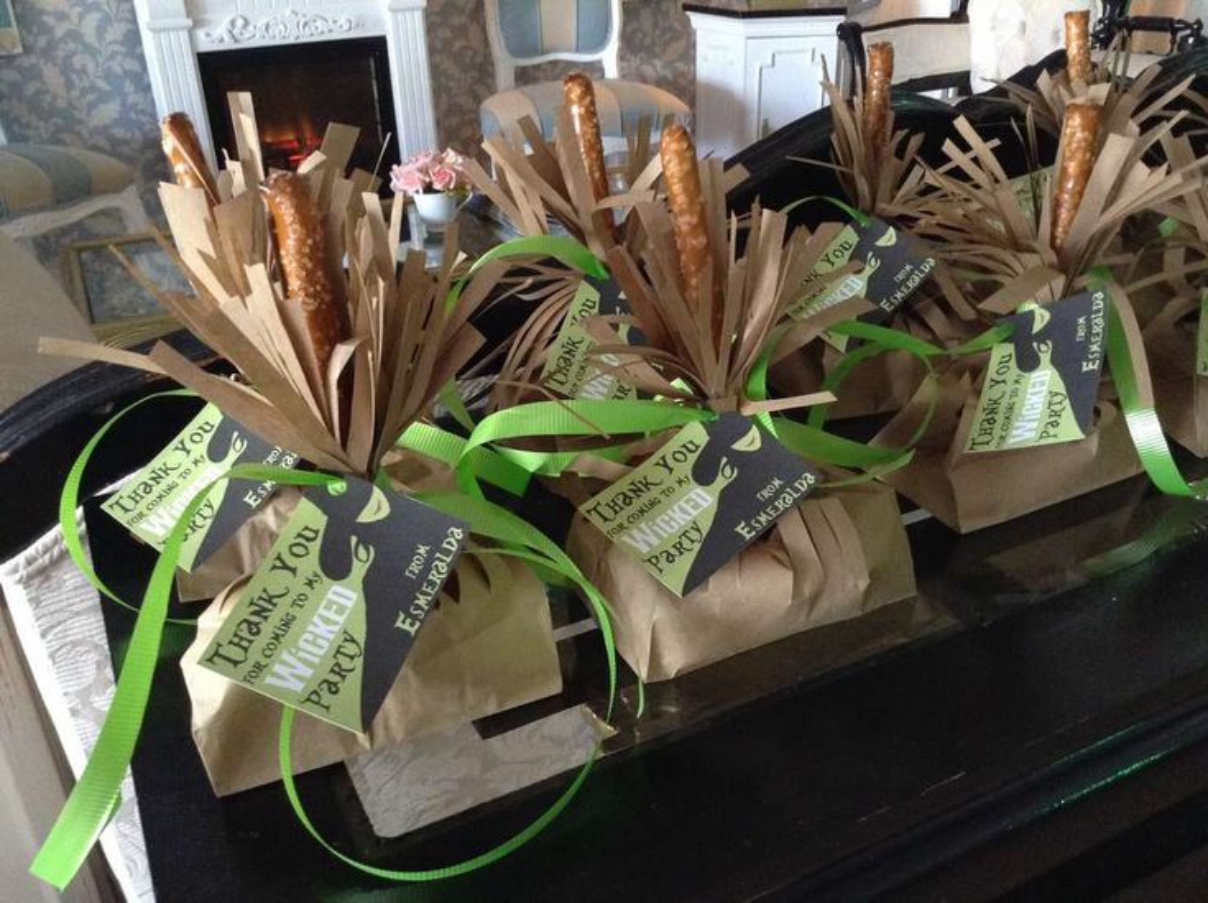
> Distance, the spot at pixel (405,30) to the brown paper bag seen at (418,703)? [cm] A rough figure will do.
281 centimetres
> Could you tell me how far apart the pretzel rod seen at (689,221) and the pink rose bouquet seen at (429,173) really are? [cm] A rough figure will do.
173 centimetres
> I want to know how far the pink rose bouquet is from the camera. [cm] A rough figure will do.
228 centimetres
> How far does the paper gift tag seen at (337,602) lie from the point of view of this shot? [cm] A rough figure will do.
57 centimetres
> From the viewpoint of this shot, is the pretzel rod seen at (689,221) under 30 centimetres away?
No
> What depth does the camera see the spot at pixel (405,30) at? [cm] A rough figure will do.
320 centimetres
